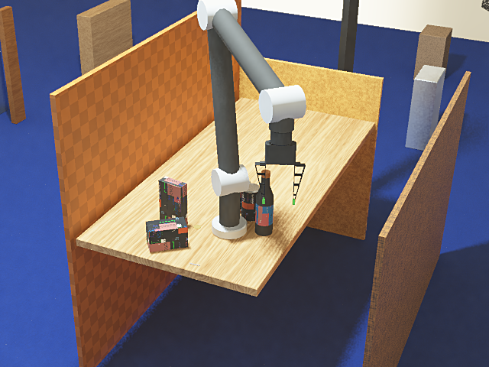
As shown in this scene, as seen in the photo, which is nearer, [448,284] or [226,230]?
[226,230]

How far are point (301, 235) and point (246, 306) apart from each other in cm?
62.3

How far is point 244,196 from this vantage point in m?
2.642

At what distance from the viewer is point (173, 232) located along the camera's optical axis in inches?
98.18

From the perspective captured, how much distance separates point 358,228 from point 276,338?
0.857 meters

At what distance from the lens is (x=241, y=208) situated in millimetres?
2676

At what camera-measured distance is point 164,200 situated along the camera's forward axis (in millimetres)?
2622

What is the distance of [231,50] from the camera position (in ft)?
7.339

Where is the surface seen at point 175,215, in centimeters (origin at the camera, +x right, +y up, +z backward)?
(-23.5, -10.8, -262.2)

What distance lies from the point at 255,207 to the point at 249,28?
13.763 ft

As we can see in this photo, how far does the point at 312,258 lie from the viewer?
3.594 meters

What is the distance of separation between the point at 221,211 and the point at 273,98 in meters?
0.644

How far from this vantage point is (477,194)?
4.154 metres

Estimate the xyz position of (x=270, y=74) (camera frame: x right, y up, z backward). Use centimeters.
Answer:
(7.2, 29.9, -211.5)

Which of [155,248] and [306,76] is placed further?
[306,76]

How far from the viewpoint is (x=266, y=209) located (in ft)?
8.375

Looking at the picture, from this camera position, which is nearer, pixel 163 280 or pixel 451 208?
pixel 163 280
